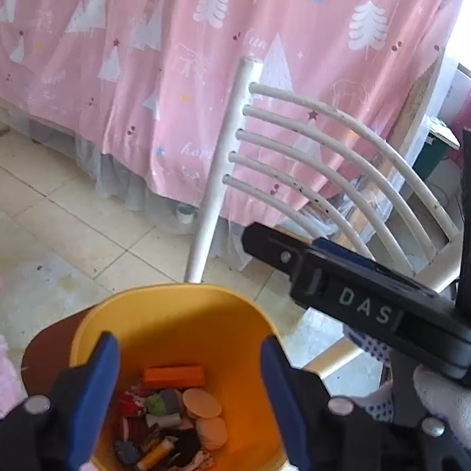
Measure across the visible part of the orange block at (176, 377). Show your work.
Real size ~ 9.3 cm
Edge pixels: (141, 379), (204, 376)
Size in the image = sqrt((204 - 141)**2 + (379 - 376)**2) = 63 px
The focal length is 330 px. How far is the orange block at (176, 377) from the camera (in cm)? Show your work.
Distance = focal length * real size / size in the image = 330 * 9.3 / 63 = 48.7 cm
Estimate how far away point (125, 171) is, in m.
1.26
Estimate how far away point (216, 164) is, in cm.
45.7
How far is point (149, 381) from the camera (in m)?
0.46
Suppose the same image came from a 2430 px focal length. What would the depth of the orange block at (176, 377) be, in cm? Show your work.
Distance = focal length * real size / size in the image = 2430 * 9.3 / 63 = 358.7 cm
